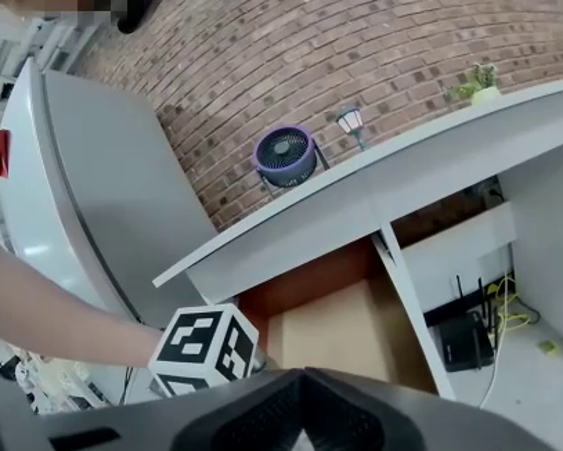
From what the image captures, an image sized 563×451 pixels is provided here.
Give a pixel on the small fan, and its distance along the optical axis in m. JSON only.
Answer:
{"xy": [285, 157], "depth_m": 0.512}

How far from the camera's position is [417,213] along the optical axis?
0.70 meters

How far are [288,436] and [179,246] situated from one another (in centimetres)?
64.4

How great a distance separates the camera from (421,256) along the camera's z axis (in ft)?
2.11

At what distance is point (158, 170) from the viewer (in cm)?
70.5

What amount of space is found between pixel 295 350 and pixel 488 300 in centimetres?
89.2

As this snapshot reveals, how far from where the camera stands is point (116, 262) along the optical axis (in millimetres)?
415

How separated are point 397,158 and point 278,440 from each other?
284 mm

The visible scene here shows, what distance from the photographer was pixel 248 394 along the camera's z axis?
0.06m

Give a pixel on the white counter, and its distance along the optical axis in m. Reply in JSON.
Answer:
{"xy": [441, 165], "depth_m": 0.223}

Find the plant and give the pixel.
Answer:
(483, 85)

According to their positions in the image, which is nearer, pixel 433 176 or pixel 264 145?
pixel 433 176

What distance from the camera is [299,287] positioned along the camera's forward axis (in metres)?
0.40

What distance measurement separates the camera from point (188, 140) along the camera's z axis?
0.89 meters

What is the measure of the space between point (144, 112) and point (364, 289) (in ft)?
3.35

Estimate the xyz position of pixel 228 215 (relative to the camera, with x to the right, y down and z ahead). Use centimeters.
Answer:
(-22.6, -4.7, 90.6)

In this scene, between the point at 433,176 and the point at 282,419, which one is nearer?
the point at 282,419

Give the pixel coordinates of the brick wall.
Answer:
(386, 26)

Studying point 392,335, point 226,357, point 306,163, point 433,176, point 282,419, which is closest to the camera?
point 282,419

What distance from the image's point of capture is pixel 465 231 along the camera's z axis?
57.1 centimetres

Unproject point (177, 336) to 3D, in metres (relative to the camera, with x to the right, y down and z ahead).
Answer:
(-0.090, 0.090, 0.153)
